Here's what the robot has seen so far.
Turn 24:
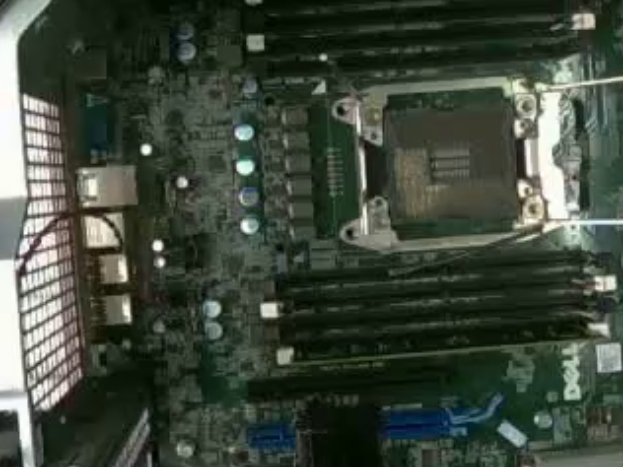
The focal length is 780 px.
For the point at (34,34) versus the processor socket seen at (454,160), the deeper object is the processor socket seen at (454,160).
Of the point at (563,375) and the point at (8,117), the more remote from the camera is the point at (563,375).
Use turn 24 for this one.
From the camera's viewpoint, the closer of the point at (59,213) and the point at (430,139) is the point at (59,213).
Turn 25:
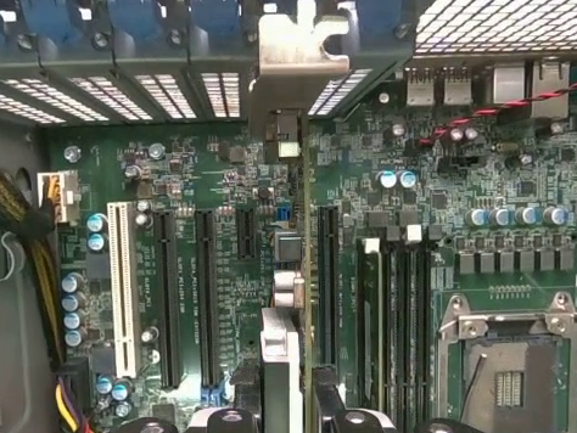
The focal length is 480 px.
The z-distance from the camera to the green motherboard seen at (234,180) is 24.1 cm.
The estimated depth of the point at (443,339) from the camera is 25.2 cm.
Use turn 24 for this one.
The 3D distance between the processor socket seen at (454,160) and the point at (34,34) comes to 19.7 cm.
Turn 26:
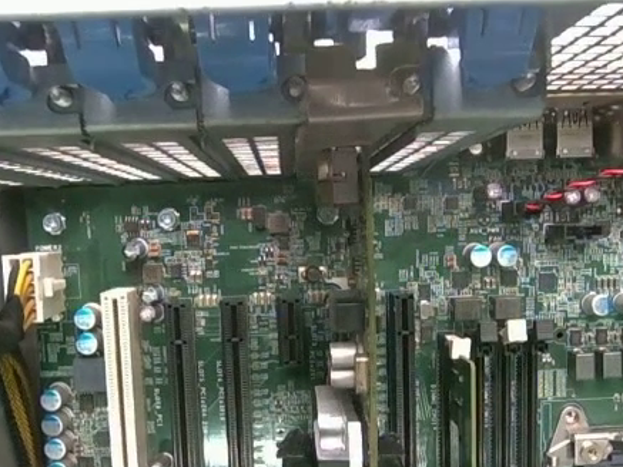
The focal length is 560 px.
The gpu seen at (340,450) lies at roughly 12.8 cm from the camera.
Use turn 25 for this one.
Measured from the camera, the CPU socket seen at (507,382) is 25.7 cm away.
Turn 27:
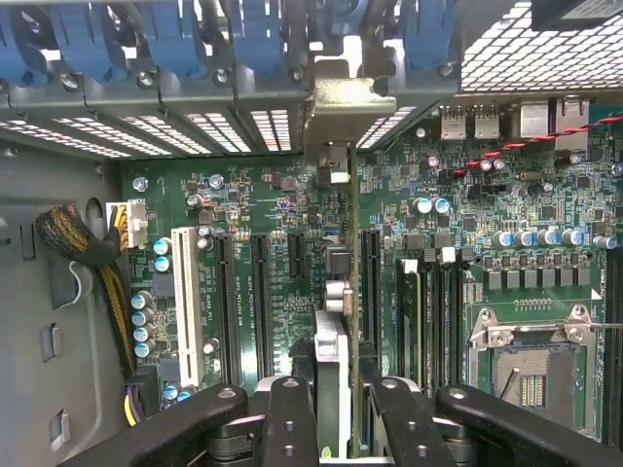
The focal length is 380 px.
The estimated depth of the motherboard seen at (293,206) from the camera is 21.5 cm.
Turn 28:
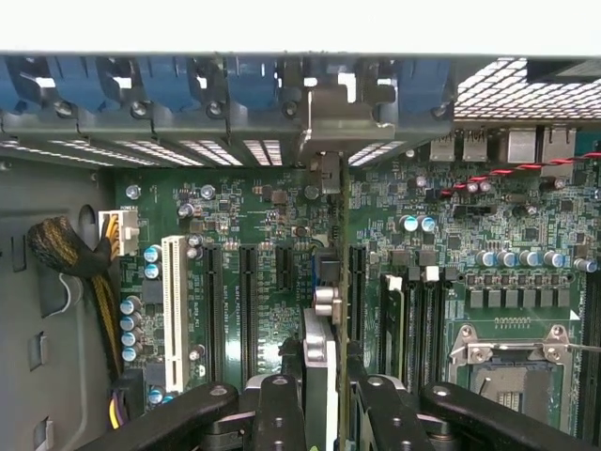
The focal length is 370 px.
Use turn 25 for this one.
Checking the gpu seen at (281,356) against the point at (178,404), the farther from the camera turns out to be the point at (178,404).
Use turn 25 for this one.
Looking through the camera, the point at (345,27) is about 13.0 cm away.
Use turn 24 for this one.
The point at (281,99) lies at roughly 35.0 cm from the camera.
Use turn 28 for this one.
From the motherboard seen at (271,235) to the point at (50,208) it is 10.8 cm.
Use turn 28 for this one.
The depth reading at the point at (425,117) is 10.2 cm.
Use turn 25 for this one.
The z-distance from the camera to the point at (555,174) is 25.6 cm.
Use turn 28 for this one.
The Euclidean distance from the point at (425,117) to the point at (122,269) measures 18.3 cm.
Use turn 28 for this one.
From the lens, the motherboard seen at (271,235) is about 21.2 cm away.
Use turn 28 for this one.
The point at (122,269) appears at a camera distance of 21.1 cm.
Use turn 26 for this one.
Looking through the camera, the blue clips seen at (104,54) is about 8.7 cm away.
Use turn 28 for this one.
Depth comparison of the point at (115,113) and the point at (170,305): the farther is the point at (170,305).
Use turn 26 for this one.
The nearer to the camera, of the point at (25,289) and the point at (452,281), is the point at (25,289).
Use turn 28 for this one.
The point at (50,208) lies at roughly 16.2 cm from the camera.
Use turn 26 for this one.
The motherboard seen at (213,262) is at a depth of 20.9 cm.
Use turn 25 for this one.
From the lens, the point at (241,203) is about 24.2 cm away.
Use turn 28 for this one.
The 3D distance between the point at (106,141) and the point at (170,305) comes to 11.2 cm.
